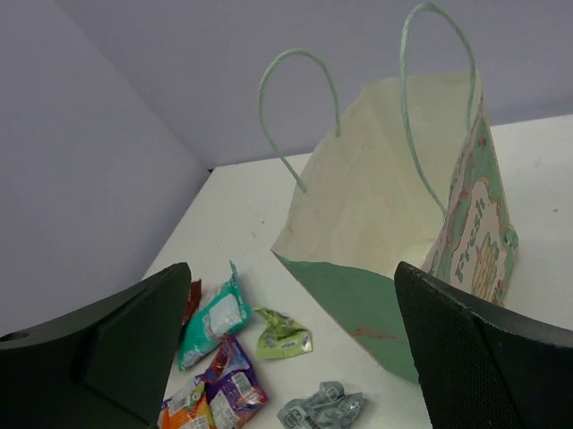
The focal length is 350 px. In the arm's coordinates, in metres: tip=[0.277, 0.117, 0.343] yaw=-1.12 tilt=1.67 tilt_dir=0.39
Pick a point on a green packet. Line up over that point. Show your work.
Green packet: at (285, 339)
Where the gripper would land: below the picture
Error right in the picture ~ -0.202 m
Error up in the picture ~ 0.166 m
Picture right, in the arm's axes = (cos(yaw), sin(yaw)) = (cos(-1.12), sin(-1.12)) = (0.436, -0.900)
Picture up, in the arm's axes = (-sin(yaw), cos(yaw)) = (0.900, 0.436)
Move = error right * picture right + error up * picture up = -0.202 * (0.436, -0.900) + 0.166 * (0.900, 0.436) = (0.061, 0.254) m
Target = tip + move = (0.277, 0.117) + (0.061, 0.254) = (0.338, 0.371) m
Length of the move = sqrt(0.061**2 + 0.254**2) = 0.261 m
Lined up to begin with (within 0.02 m)? 0.261 >= 0.02, so no
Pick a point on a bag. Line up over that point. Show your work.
Bag: at (364, 214)
Where the gripper would land: below the picture
Error right in the picture ~ -0.006 m
Error up in the picture ~ 0.195 m
Picture right, in the arm's axes = (cos(yaw), sin(yaw)) = (cos(-1.12), sin(-1.12)) = (0.436, -0.900)
Picture up, in the arm's axes = (-sin(yaw), cos(yaw)) = (0.900, 0.436)
Move = error right * picture right + error up * picture up = -0.006 * (0.436, -0.900) + 0.195 * (0.900, 0.436) = (0.173, 0.090) m
Target = tip + move = (0.277, 0.117) + (0.173, 0.090) = (0.450, 0.207) m
Length of the move = sqrt(0.173**2 + 0.090**2) = 0.195 m
Lined up to begin with (within 0.02 m)? 0.195 >= 0.02, so no
